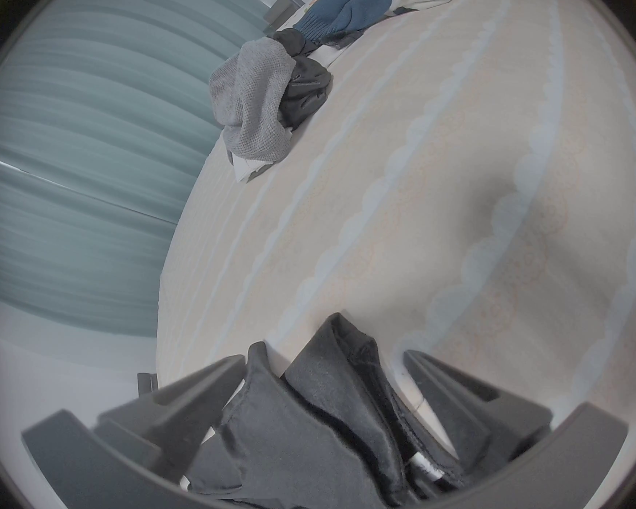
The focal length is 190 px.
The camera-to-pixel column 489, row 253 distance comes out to 71 millimeters.
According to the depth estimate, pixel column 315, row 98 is 201 millimeters from the camera.
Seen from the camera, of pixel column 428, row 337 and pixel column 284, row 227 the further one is pixel column 284, row 227.
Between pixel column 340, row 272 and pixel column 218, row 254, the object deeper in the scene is pixel column 218, row 254.
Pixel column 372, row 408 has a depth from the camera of 78 millimeters.
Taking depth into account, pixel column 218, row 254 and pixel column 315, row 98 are 275 millimeters apart.
